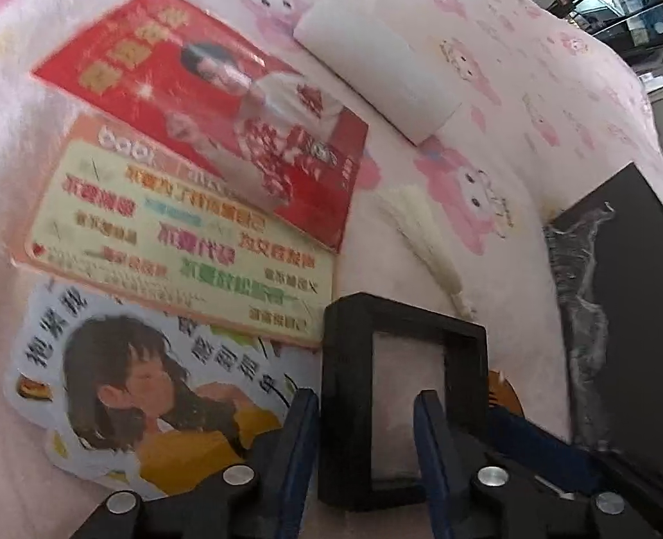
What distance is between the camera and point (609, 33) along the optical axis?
53.50 inches

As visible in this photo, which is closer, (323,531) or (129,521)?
(129,521)

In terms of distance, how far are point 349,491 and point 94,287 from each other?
0.089 m

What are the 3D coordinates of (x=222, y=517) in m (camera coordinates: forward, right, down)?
(0.063, -0.022, 0.047)

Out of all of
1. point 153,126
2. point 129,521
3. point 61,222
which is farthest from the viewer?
point 153,126

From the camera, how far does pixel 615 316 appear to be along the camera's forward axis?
20.9cm

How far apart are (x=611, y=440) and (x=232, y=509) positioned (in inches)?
8.58

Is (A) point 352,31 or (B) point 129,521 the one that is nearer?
(B) point 129,521

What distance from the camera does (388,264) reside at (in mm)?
158

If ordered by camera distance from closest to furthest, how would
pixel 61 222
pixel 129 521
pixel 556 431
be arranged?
pixel 129 521
pixel 61 222
pixel 556 431

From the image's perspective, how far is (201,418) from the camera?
9.5 cm

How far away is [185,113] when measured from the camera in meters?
0.129

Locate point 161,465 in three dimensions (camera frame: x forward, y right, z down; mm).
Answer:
(83, -44, 48)

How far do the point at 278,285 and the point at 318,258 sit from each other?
2.1cm

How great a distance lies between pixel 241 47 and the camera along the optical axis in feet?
0.531

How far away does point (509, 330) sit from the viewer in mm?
186

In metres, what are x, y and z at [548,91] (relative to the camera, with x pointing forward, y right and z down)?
(0.529, 0.346, -0.302)

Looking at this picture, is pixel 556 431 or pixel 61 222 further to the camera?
pixel 556 431

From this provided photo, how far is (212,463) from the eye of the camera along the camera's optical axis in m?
0.091

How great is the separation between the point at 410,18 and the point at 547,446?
1.167 ft

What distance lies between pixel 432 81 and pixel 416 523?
209 mm

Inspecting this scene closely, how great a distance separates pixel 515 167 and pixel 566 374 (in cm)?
17.0

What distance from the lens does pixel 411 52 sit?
195mm
